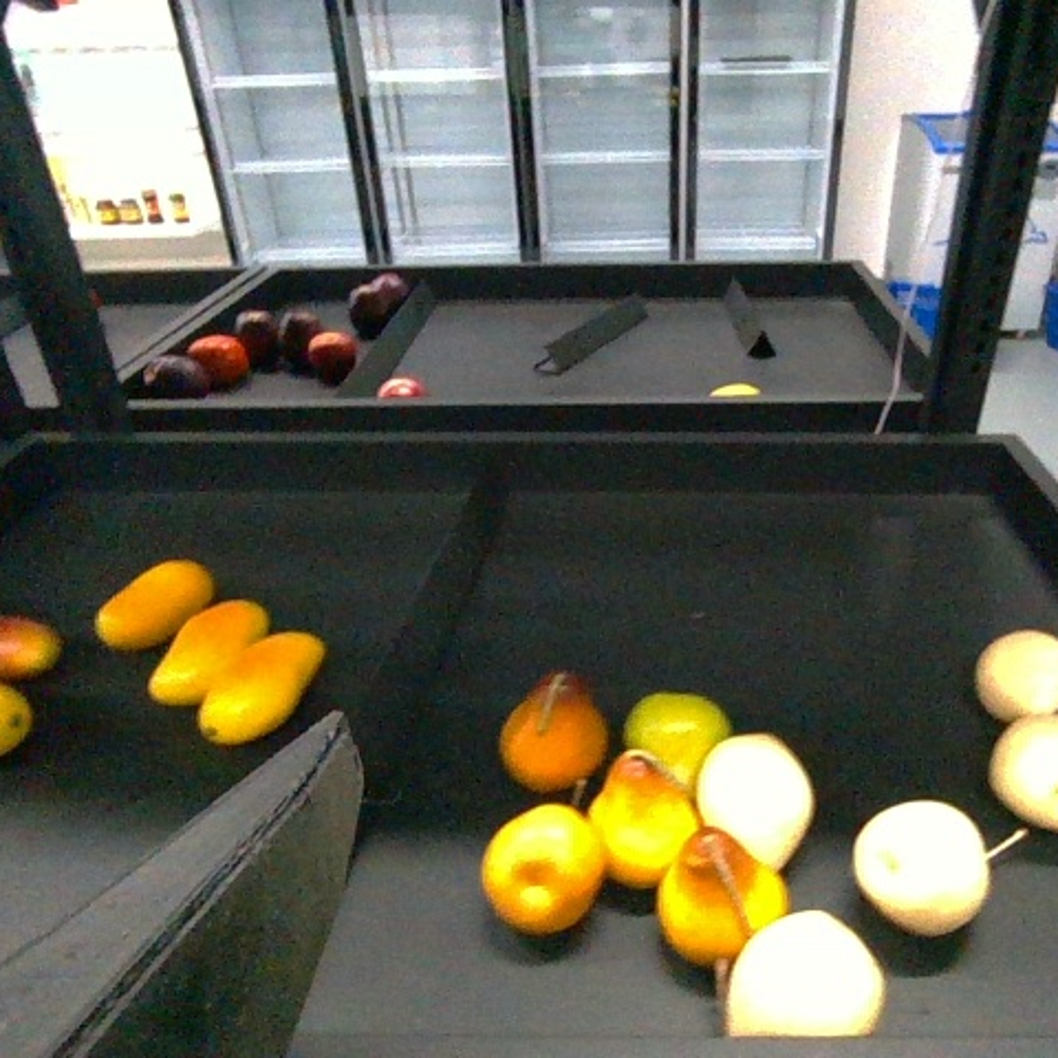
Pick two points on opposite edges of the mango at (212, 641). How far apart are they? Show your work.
Physical size ≈ 12.0 cm
Endpoints: (155, 700), (250, 602)
Size in pixels = √((250 − 155)² + (700 − 602)²) = 136 px
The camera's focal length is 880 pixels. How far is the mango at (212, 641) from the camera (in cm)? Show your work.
Depth = focal length × physical size ÷ size in pixels = 880 × 12.0 ÷ 136 = 77.6 cm
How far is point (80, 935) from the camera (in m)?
0.067
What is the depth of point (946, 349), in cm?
100.3
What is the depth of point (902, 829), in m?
0.551
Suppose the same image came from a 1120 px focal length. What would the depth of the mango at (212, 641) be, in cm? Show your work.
Depth = focal length × physical size ÷ size in pixels = 1120 × 12.0 ÷ 136 = 98.8 cm
